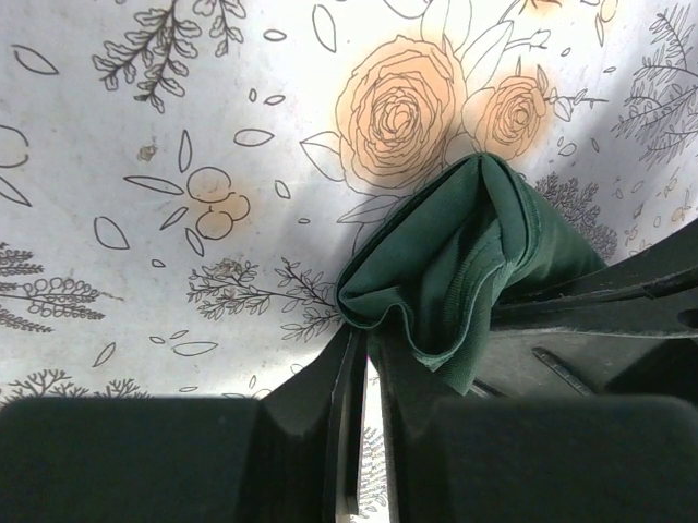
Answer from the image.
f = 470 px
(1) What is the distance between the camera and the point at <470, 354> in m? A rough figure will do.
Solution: 0.13 metres
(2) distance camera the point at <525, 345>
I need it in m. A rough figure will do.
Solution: 0.14 metres
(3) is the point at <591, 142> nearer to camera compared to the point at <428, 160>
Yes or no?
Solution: no
